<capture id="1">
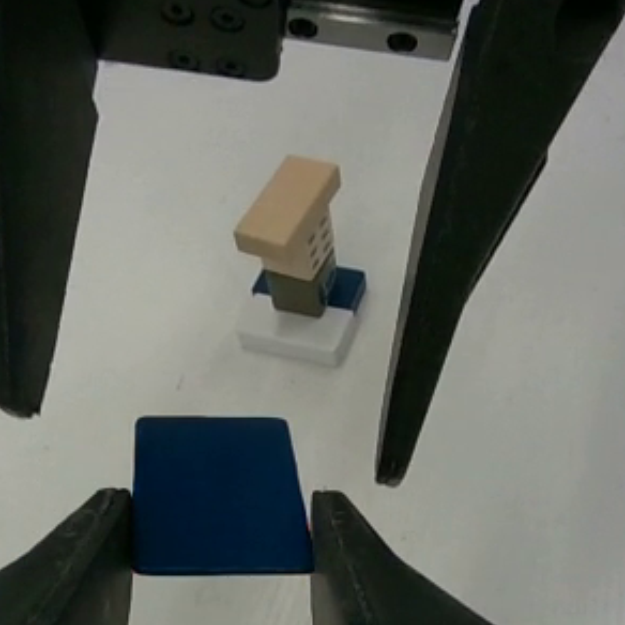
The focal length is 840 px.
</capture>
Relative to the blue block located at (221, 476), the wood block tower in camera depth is farther.
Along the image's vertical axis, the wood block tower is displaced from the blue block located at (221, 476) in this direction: up.
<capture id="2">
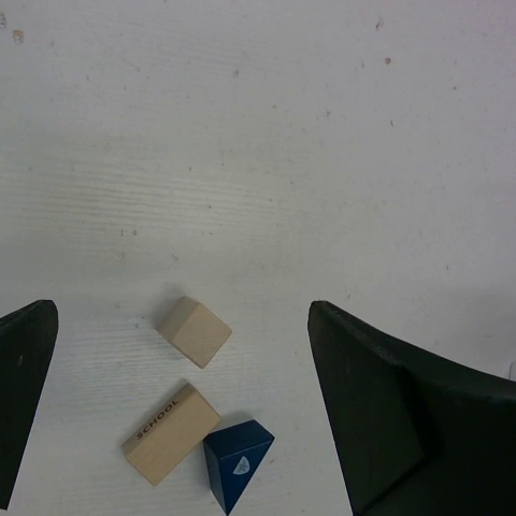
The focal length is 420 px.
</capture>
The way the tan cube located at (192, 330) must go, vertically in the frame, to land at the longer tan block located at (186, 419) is down.
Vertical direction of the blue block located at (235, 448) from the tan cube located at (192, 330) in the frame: down
